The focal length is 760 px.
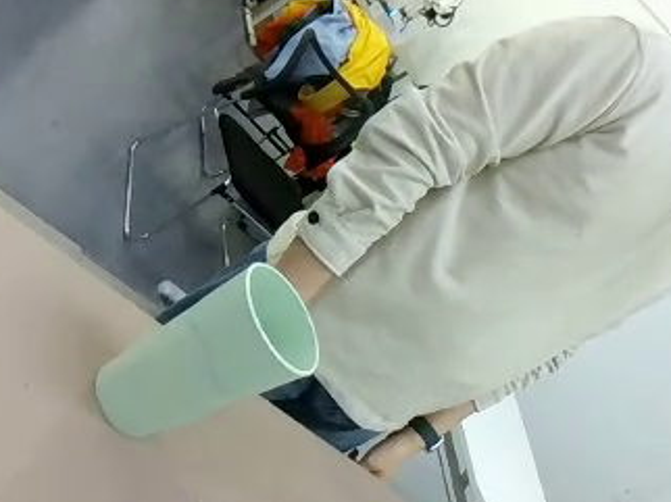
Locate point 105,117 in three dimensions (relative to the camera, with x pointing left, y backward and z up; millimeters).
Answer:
(811, -2597, 492)

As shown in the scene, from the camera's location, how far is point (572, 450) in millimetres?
3617

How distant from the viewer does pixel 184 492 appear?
1.946 ft

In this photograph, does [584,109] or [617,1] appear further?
[617,1]

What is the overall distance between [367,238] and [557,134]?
245 mm

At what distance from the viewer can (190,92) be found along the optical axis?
3355 millimetres

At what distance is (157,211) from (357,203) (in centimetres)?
187.8

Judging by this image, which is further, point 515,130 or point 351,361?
point 351,361

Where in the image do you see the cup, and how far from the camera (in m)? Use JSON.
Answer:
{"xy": [205, 357], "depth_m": 0.512}

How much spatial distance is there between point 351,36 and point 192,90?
0.89 meters

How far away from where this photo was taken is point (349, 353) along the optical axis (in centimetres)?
94.5

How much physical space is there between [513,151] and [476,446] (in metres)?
0.85

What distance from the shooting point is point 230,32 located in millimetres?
4295

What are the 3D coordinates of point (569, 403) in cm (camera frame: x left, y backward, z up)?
(-121.4, -369.6, -74.7)

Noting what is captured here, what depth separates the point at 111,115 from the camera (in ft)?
8.68

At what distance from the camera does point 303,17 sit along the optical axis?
119.17 inches

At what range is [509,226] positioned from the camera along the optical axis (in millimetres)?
845

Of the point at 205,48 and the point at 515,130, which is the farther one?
the point at 205,48
